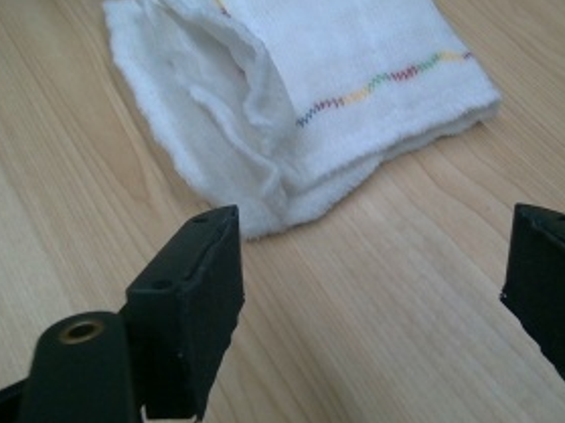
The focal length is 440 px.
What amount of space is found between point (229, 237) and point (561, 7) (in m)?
0.27

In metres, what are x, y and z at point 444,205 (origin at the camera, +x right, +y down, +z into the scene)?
(0.071, -0.003, 0.184)

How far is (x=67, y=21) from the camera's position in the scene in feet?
0.72

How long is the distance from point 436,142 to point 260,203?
0.298 ft

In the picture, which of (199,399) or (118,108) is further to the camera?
(118,108)

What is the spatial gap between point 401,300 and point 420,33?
12.0 cm

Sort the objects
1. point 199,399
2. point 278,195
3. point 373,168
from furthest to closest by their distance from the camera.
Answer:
point 373,168 → point 278,195 → point 199,399

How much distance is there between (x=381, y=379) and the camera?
15.4 cm

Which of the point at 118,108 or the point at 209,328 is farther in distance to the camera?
the point at 118,108

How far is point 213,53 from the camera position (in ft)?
0.59

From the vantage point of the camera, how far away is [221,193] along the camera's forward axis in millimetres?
175

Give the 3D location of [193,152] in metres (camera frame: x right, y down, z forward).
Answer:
(-0.034, -0.023, 0.179)

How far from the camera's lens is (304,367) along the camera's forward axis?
0.15 metres

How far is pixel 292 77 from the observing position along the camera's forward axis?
18.6 cm

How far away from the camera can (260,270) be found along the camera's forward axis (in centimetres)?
17.0

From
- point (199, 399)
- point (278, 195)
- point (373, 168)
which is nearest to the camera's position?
point (199, 399)

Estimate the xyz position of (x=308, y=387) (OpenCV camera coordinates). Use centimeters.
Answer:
(0.9, 6.1, 15.2)

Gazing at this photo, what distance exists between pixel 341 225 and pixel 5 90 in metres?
0.15

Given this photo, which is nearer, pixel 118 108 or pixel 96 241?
pixel 96 241

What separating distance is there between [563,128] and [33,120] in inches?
9.67

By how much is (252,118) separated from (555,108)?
164 millimetres

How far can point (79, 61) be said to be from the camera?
21.0 centimetres

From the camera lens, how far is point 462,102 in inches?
7.39
